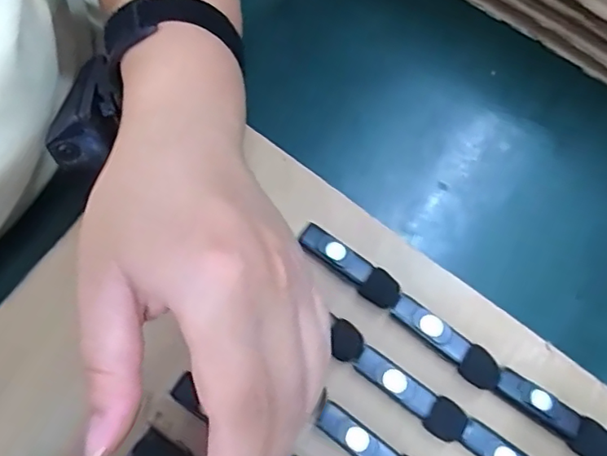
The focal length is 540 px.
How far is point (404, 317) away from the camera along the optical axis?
0.995 feet

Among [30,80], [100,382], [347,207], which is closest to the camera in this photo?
[100,382]

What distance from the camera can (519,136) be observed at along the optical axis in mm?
362

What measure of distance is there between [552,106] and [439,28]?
0.098 meters

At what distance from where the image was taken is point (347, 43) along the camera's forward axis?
38.2 centimetres

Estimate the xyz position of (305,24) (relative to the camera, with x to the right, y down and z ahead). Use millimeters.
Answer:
(2, -146, 381)

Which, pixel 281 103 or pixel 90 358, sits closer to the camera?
pixel 90 358

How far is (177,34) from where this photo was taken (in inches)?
9.65

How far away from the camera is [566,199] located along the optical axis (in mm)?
349

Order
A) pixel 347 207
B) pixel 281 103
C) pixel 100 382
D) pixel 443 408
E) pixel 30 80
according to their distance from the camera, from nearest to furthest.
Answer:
pixel 100 382
pixel 30 80
pixel 443 408
pixel 347 207
pixel 281 103

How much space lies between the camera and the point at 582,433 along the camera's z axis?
286 mm

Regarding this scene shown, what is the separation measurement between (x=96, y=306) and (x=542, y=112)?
30.9cm

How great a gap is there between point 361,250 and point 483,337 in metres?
0.082

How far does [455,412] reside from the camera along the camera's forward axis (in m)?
0.292

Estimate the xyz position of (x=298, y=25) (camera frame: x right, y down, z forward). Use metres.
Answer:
(-0.003, -0.144, 0.379)

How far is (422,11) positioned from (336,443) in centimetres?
30.0

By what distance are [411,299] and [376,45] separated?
0.188 m

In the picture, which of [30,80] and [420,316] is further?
[420,316]

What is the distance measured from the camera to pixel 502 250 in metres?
0.345

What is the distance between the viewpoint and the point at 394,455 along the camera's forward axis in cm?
28.7

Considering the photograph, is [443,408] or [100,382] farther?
[443,408]

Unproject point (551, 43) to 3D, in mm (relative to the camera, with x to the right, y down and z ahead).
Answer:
(173, -128, 368)

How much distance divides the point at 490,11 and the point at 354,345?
25.6 cm
